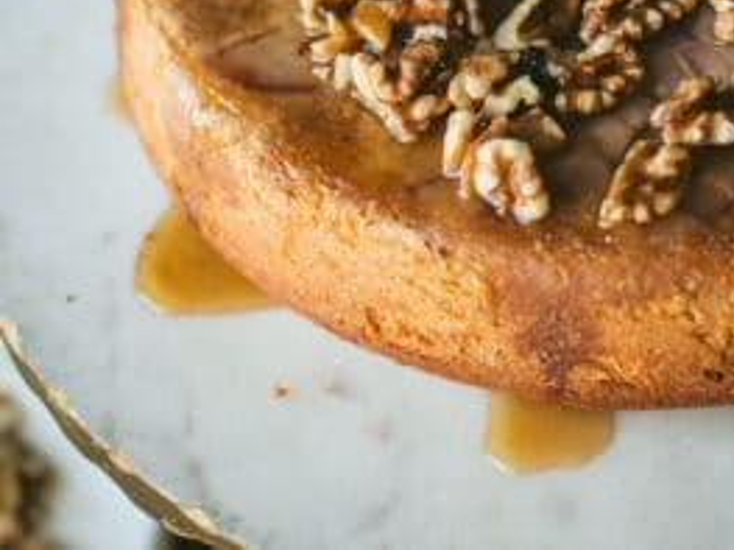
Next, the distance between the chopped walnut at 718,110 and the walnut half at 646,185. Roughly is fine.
About 2 cm.
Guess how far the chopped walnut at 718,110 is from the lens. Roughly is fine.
About 58 cm.
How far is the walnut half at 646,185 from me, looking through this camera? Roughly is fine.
About 57 cm.
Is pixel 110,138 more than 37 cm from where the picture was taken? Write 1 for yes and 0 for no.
1
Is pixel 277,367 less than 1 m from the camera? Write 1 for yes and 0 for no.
1
